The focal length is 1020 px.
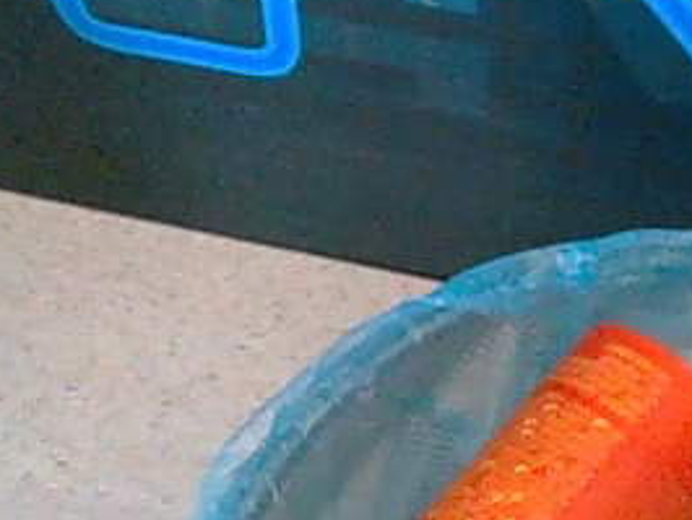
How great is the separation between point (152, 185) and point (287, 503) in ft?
1.35

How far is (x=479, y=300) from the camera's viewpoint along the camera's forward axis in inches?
11.10

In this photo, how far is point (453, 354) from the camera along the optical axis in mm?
297

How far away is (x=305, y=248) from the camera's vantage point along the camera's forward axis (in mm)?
642

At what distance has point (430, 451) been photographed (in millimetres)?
300

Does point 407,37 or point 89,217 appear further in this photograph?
point 89,217

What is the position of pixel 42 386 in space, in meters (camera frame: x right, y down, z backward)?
(-0.168, 0.070, -0.597)

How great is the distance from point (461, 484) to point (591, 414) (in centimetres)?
3.8

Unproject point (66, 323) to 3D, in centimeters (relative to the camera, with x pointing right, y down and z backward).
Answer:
(-16.2, 3.7, -62.2)

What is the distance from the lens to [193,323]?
616 mm

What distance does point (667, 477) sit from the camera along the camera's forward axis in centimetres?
24.8

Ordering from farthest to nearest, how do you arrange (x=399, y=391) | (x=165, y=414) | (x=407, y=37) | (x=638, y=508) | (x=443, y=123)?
1. (x=165, y=414)
2. (x=443, y=123)
3. (x=407, y=37)
4. (x=399, y=391)
5. (x=638, y=508)

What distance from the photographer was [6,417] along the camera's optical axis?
587 millimetres

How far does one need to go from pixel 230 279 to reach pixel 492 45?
0.24 meters

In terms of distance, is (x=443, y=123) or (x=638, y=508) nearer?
(x=638, y=508)

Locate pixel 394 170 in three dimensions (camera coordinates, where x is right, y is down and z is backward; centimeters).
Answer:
(2.7, -4.9, -56.1)

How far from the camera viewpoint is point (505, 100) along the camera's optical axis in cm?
49.6

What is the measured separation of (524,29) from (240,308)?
0.836ft

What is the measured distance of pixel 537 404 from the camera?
0.27 meters

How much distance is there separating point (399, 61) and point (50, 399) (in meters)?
0.27

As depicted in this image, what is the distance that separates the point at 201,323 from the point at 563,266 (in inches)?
14.47

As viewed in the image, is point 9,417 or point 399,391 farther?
point 9,417

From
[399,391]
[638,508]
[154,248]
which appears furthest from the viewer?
[154,248]
